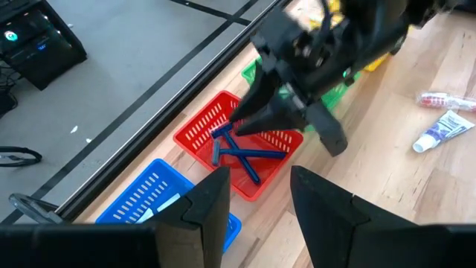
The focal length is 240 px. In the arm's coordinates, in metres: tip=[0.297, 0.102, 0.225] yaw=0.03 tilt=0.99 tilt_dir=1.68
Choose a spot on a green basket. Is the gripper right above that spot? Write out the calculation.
Green basket: at (247, 74)
Going straight down, the gripper lands at: (272, 262)
Gap right in the picture ~ -0.017 m
Gap up in the picture ~ 0.272 m
Picture right, in the arm's axes = (cos(yaw), sin(yaw)) = (cos(0.03), sin(0.03)) = (1.000, 0.030)
Picture up, in the arm's axes = (-sin(yaw), cos(yaw)) = (-0.030, 1.000)
Move = gap right * picture right + gap up * picture up = -0.017 * (1.000, 0.030) + 0.272 * (-0.030, 1.000) = (-0.025, 0.271) m
Target = tip + move = (0.297, 0.102) + (-0.025, 0.271) = (0.272, 0.373) m
Length of the move = sqrt((-0.025)**2 + 0.271**2) = 0.272 m
Lined up (within 0.02 m)? 0.272 >= 0.02, so no
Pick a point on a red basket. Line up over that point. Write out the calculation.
Red basket: at (194, 138)
Going straight down, the gripper lands at: (272, 262)
Gap right in the picture ~ -0.106 m
Gap up in the picture ~ 0.172 m
Picture right, in the arm's axes = (cos(yaw), sin(yaw)) = (cos(0.03), sin(0.03)) = (1.000, 0.030)
Picture up, in the arm's axes = (-sin(yaw), cos(yaw)) = (-0.030, 1.000)
Move = gap right * picture right + gap up * picture up = -0.106 * (1.000, 0.030) + 0.172 * (-0.030, 1.000) = (-0.111, 0.169) m
Target = tip + move = (0.297, 0.102) + (-0.111, 0.169) = (0.186, 0.271) m
Length of the move = sqrt((-0.111)**2 + 0.169**2) = 0.202 m
Already lined up (within 0.02 m)? 0.202 >= 0.02, so no
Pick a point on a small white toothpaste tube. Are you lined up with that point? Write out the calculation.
Small white toothpaste tube: at (451, 125)
Going straight down, the gripper lands at: (272, 262)
Gap right in the picture ~ 0.272 m
Gap up in the picture ~ 0.166 m
Picture right, in the arm's axes = (cos(yaw), sin(yaw)) = (cos(0.03), sin(0.03)) = (1.000, 0.030)
Picture up, in the arm's axes = (-sin(yaw), cos(yaw)) = (-0.030, 1.000)
Move = gap right * picture right + gap up * picture up = 0.272 * (1.000, 0.030) + 0.166 * (-0.030, 1.000) = (0.267, 0.174) m
Target = tip + move = (0.297, 0.102) + (0.267, 0.174) = (0.564, 0.276) m
Length of the move = sqrt(0.267**2 + 0.174**2) = 0.319 m
Lined up (within 0.02 m)? 0.319 >= 0.02, so no
